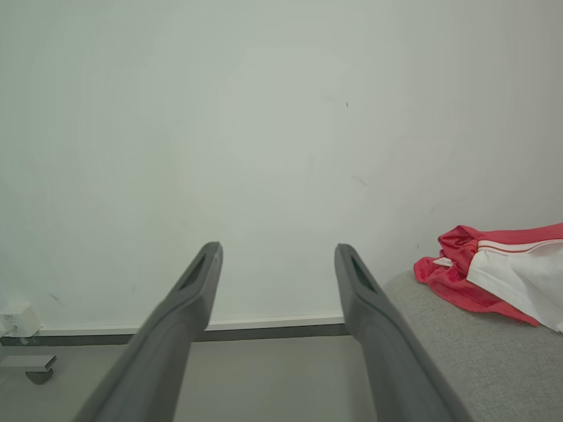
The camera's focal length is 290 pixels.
(1) How far is the caster near (41,377) to pixel (363,182)? Round it. Don't use digits.
Solution: Ninety-nine centimetres.
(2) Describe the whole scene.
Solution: A plain, pale wall with a few scuff marks fills most of the view, with a dark strip along its base above a grey floor. A crumpled piece of fabric lies on a grey textured surface at the right. Gripper fingers reach in from the bottom.
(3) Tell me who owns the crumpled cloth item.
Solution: Can't tell from the photo.
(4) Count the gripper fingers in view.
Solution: Two.
